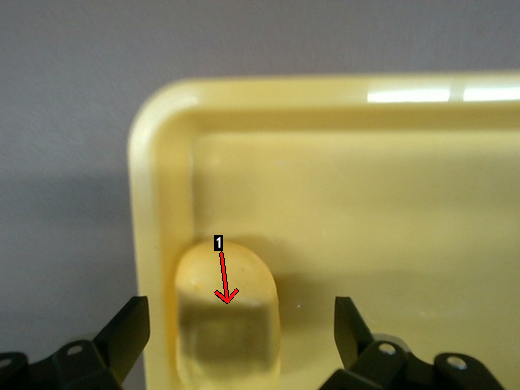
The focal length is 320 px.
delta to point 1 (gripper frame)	8 millimeters left, then 7 millimeters up, then 3 millimeters forward.
